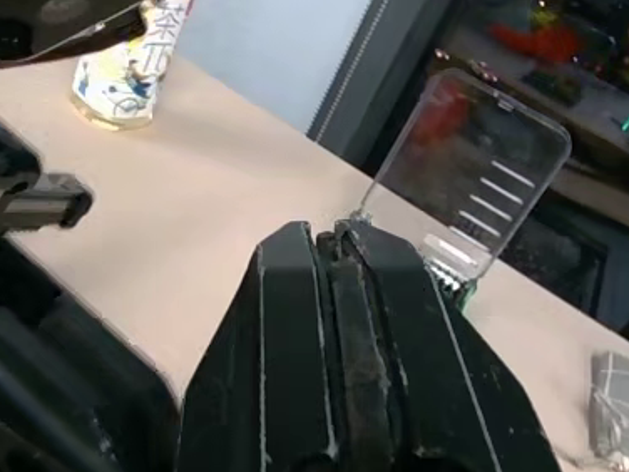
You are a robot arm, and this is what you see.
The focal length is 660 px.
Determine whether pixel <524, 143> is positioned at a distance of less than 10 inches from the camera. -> no
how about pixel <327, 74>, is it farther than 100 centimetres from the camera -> no
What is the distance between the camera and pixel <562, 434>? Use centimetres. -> 43.6 centimetres
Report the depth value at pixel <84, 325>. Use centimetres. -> 11.5 centimetres
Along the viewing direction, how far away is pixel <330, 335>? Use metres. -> 0.070 metres
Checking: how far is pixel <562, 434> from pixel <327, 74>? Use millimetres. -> 505 millimetres
